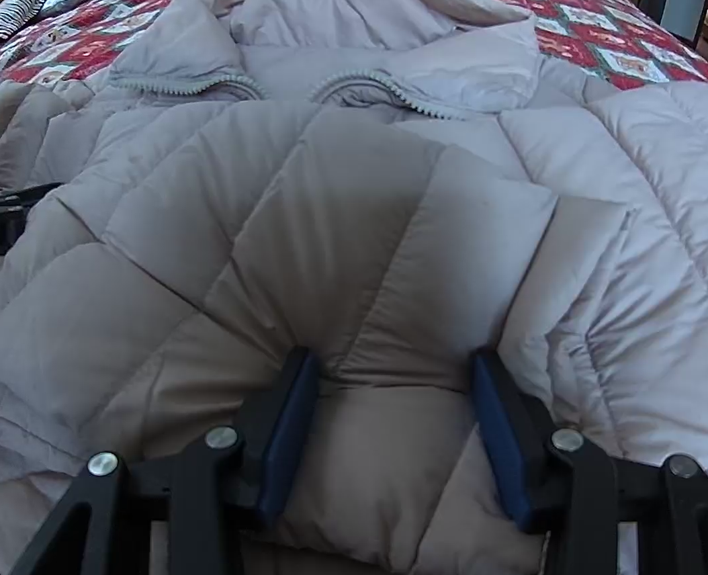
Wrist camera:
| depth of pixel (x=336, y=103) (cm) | 20 |
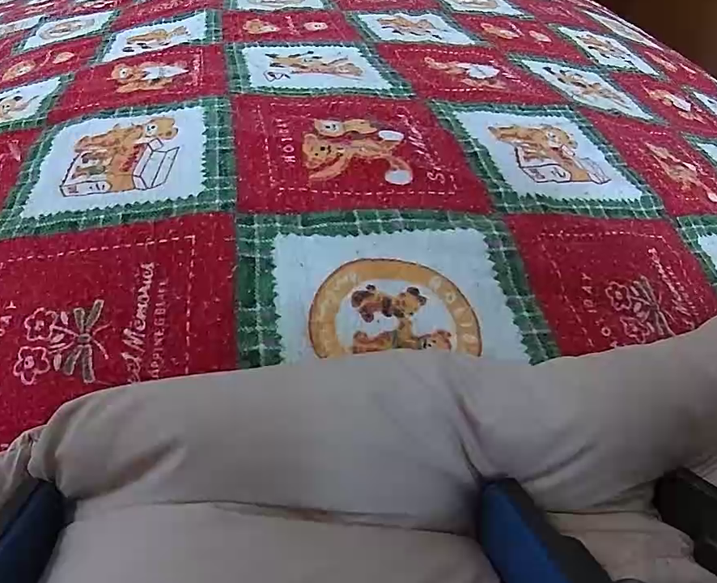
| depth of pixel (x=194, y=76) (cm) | 25 |
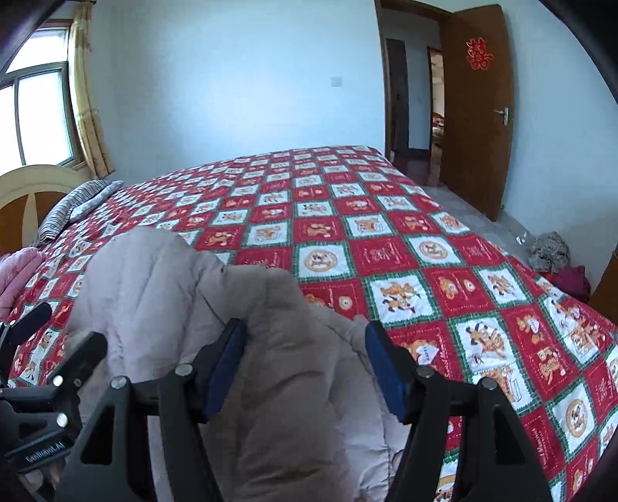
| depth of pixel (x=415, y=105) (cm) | 290 |
